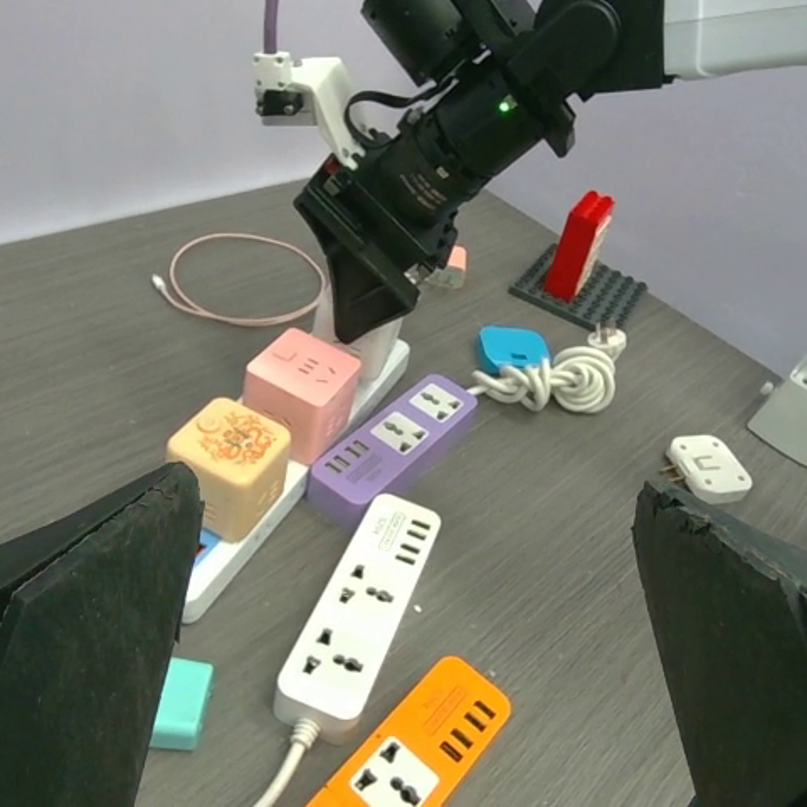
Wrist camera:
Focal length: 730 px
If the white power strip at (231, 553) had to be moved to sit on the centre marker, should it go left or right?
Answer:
Right
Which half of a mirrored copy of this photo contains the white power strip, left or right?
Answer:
Right
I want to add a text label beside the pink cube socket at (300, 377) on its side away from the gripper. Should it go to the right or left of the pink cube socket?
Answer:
Left
